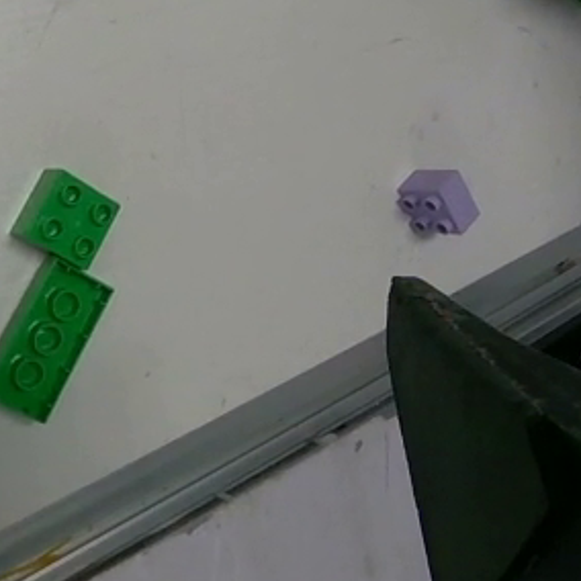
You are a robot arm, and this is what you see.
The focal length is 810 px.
If the photo is trimmed a little at a time from the top, which of the green lego seen at x=33, y=359 or the purple lego seen at x=438, y=203 gets cut off first?
=> The purple lego.
Would the horizontal pixel coordinate of the centre be larger than that of the green lego seen at x=33, y=359?
=> Yes.
Treated as a south-up map, would the purple lego seen at x=438, y=203 lie to the north of the green lego seen at x=33, y=359?
=> No.
If you trim the photo inward from its right edge, which gets cut off first, the purple lego seen at x=438, y=203 or the green lego seen at x=33, y=359?
=> The purple lego.
